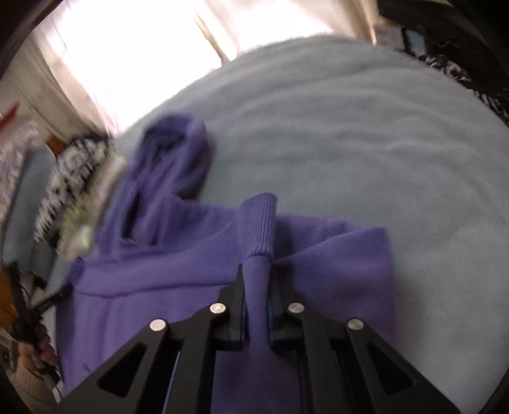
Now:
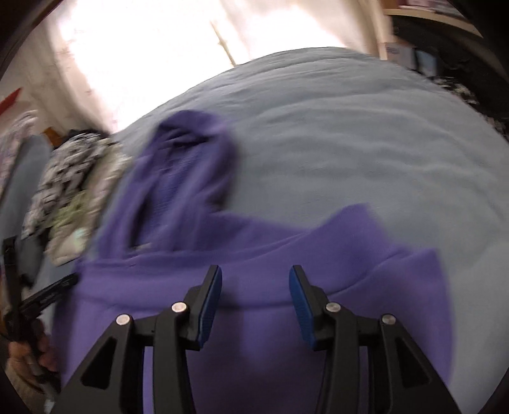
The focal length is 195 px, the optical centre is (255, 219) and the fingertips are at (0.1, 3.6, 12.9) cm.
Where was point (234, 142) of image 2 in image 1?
[208, 138]
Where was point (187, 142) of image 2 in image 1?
[169, 142]
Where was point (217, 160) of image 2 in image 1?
[189, 157]
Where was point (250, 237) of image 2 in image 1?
[210, 224]
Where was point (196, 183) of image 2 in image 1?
[173, 179]
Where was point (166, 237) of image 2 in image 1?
[146, 231]
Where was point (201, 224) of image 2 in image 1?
[170, 216]
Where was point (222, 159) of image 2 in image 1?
[194, 155]
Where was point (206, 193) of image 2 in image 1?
[179, 187]
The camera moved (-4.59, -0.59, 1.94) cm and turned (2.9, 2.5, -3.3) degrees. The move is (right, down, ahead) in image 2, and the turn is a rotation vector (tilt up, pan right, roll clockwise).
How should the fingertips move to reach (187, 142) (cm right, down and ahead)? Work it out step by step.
Match in image 1: (169, 142)
Lens distortion: too large to triangulate
Estimated depth ≈ 28.3 cm
Right of the camera ≈ -11.0 cm
Down from the camera ≈ -12.4 cm
From the fingertips = (right, down, depth) - fingertips = (-11.0, -12.4, 28.3) - (0.1, 3.6, 12.9) = (-11.1, -16.0, 15.4) cm
Would closing now pinch that exact spot? no
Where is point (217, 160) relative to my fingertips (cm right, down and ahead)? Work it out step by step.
Match in image 1: (189, 157)
Lens distortion: too large to triangulate
Estimated depth ≈ 21.4 cm
Right of the camera ≈ -4.4 cm
Down from the camera ≈ -6.7 cm
From the fingertips = (right, down, depth) - fingertips = (-4.4, -6.7, 21.4) - (0.1, 3.6, 12.9) = (-4.5, -10.3, 8.5) cm
Would closing now pinch that exact spot? no
